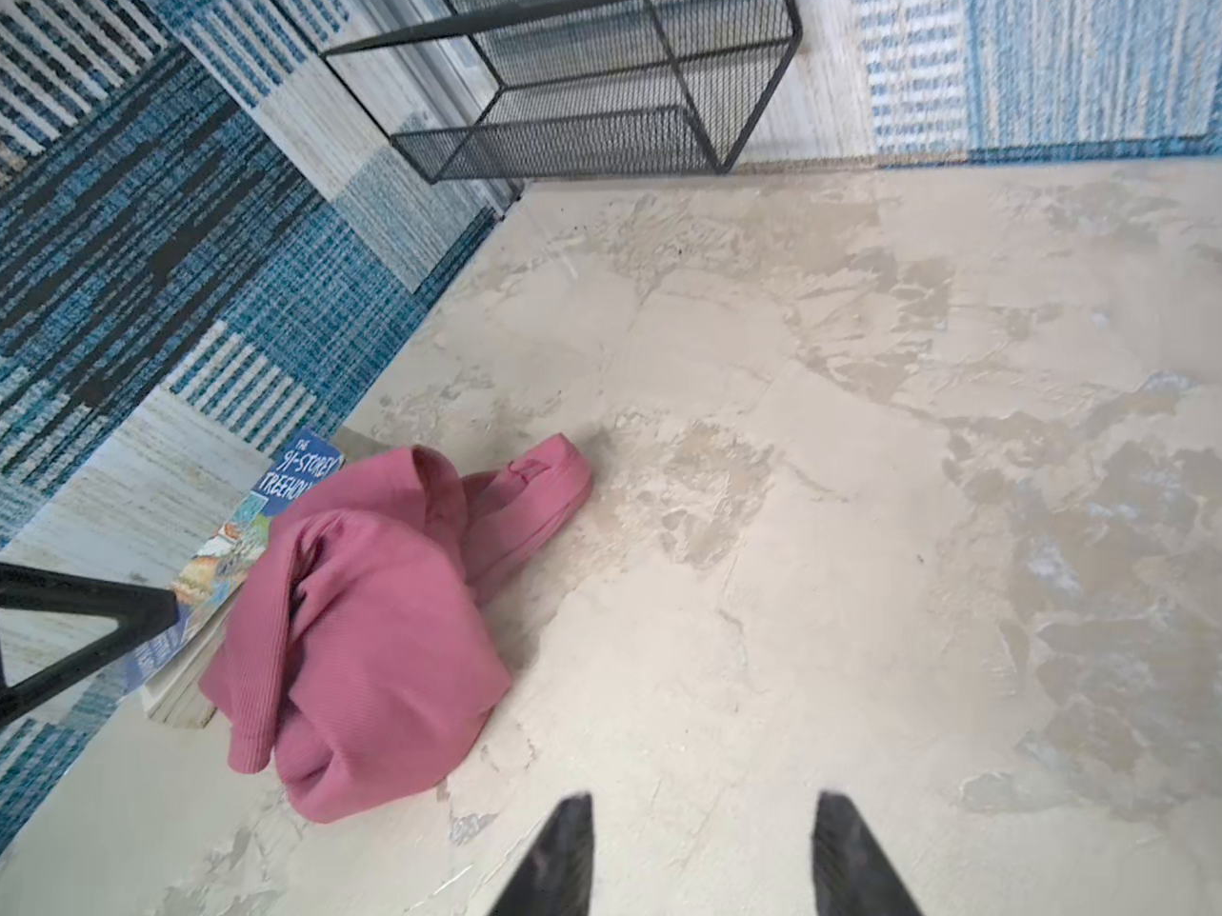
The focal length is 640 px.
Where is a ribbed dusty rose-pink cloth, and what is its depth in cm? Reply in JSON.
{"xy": [354, 678], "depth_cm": 30.3}
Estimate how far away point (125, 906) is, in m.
0.383
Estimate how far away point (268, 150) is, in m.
0.562
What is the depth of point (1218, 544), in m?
0.249
